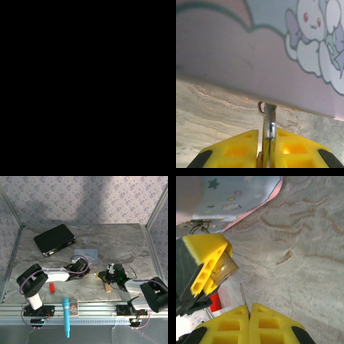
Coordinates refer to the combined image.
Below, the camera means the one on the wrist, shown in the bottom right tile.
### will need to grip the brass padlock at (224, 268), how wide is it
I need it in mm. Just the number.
20

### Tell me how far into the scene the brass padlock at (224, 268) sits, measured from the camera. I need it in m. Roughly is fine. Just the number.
0.14

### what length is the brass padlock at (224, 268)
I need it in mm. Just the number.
29

